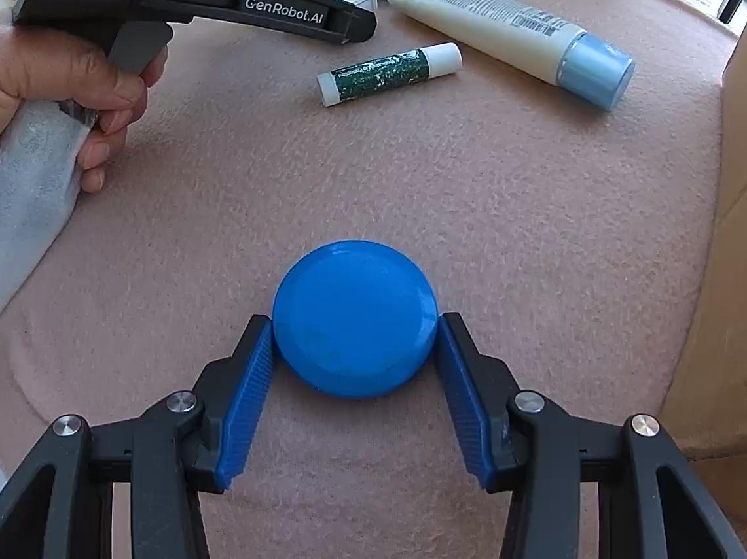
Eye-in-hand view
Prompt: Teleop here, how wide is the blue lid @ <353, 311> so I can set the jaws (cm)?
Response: 4.7

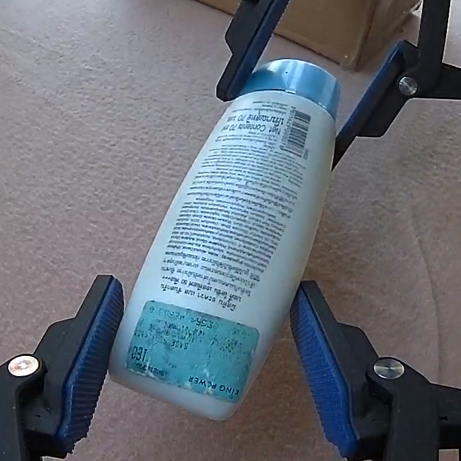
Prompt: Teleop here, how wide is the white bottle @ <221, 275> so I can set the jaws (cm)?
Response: 4.4

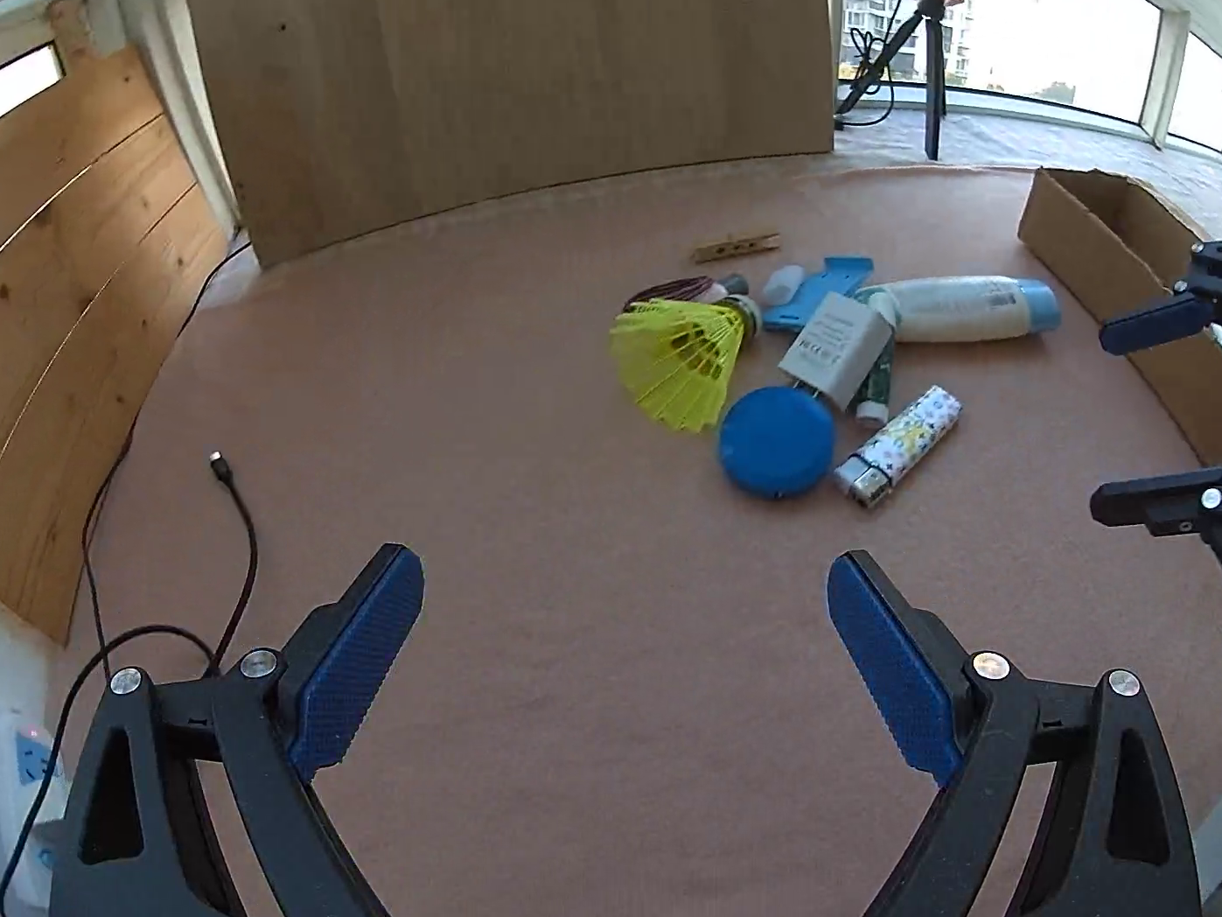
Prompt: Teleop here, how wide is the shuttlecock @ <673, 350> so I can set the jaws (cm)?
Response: 5.9

